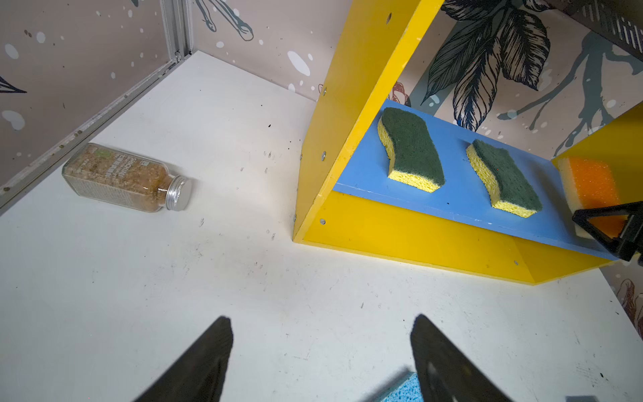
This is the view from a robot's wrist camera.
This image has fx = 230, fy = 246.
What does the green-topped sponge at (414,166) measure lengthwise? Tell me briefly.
Best guess, 11.0cm.
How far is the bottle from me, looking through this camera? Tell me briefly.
I'd say 25.5cm.
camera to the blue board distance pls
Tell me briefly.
29.1cm.
